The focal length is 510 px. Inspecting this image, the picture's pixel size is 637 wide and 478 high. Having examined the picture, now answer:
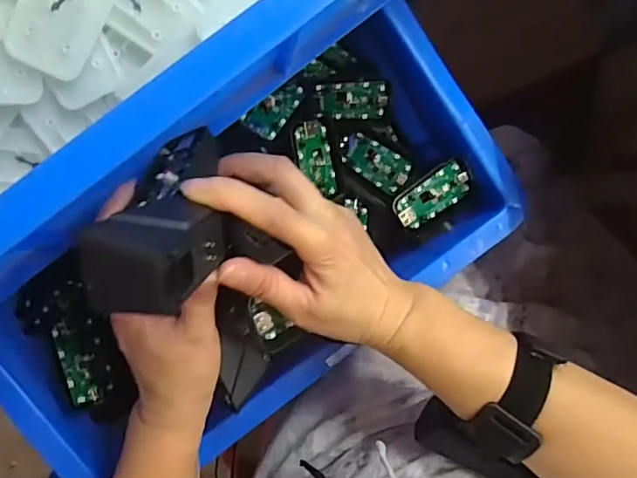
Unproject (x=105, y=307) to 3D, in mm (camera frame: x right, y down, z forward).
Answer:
(-94, 30, 223)

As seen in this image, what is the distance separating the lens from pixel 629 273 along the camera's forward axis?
23.06 inches

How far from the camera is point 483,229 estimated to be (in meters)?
0.387

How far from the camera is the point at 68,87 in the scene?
30.0 cm

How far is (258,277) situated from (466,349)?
12.4 centimetres

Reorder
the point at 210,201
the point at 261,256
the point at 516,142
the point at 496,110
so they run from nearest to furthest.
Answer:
the point at 210,201 → the point at 261,256 → the point at 516,142 → the point at 496,110

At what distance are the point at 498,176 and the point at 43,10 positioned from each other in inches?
12.60

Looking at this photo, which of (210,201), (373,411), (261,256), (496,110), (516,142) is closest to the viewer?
(210,201)

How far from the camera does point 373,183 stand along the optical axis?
43.5 centimetres

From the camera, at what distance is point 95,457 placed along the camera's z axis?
38.3 cm

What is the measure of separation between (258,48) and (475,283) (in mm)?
303

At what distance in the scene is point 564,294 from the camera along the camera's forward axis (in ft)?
1.706

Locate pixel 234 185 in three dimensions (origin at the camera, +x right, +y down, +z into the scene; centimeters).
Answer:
(-4.1, -2.6, 24.8)

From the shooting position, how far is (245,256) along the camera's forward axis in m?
0.263

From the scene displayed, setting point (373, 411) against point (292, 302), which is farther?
point (373, 411)

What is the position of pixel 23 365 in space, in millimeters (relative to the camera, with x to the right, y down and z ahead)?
(-211, 91, 361)

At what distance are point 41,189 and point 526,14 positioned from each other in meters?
0.602

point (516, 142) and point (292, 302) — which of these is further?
point (516, 142)

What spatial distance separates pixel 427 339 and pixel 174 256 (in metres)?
0.152

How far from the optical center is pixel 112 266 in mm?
214

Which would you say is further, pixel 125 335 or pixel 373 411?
pixel 373 411

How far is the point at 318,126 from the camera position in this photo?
406 millimetres

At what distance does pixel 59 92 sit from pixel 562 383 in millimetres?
337
